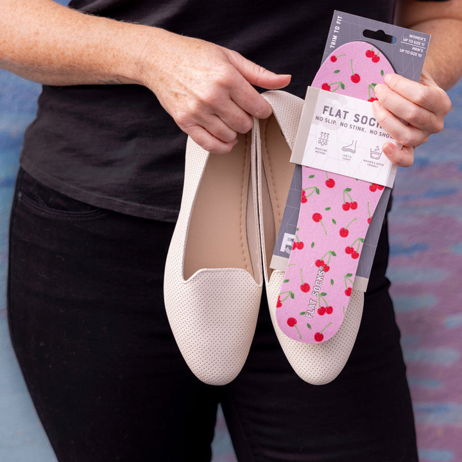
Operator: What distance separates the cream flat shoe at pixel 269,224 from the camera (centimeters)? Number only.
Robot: 72.3
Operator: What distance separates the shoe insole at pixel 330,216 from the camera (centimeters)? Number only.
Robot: 67.6
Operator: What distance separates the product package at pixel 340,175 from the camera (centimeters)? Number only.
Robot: 66.8
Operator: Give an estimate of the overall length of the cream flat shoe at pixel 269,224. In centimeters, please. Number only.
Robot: 26.1
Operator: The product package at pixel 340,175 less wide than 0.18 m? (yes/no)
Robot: Yes
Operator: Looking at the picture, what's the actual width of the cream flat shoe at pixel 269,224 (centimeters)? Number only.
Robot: 9.2
